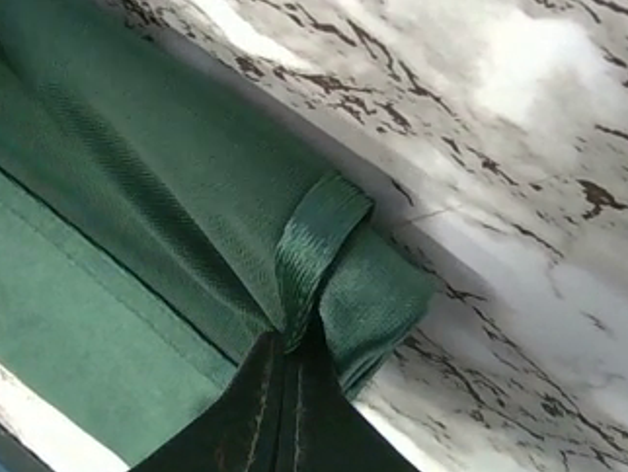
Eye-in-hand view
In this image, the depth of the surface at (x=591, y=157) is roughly 92 mm.
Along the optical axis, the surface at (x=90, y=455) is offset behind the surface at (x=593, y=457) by 176 mm.
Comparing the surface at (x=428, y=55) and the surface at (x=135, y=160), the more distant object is the surface at (x=135, y=160).
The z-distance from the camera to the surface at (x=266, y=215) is 116 mm.
